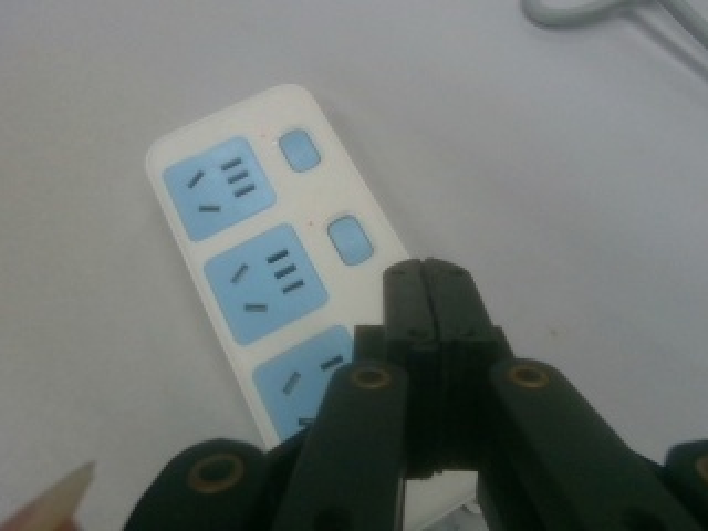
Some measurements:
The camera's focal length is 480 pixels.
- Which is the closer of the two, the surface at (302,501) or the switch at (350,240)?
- the surface at (302,501)
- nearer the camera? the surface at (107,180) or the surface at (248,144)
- the surface at (248,144)
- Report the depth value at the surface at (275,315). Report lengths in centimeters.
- 16.3 cm
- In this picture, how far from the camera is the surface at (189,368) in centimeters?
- 18.9 cm
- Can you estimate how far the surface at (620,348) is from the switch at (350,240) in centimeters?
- 11.3 cm
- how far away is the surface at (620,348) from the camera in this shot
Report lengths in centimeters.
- 18.1 cm
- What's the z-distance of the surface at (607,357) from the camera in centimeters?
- 18.1 cm
